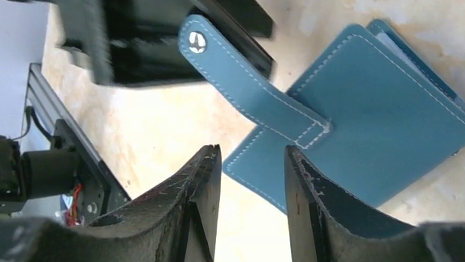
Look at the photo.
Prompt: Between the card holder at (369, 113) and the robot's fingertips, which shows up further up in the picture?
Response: the card holder at (369, 113)

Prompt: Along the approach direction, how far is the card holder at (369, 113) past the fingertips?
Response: approx. 13 mm

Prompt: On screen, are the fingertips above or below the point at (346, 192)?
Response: above

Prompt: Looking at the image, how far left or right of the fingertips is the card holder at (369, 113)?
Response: right by 51 mm

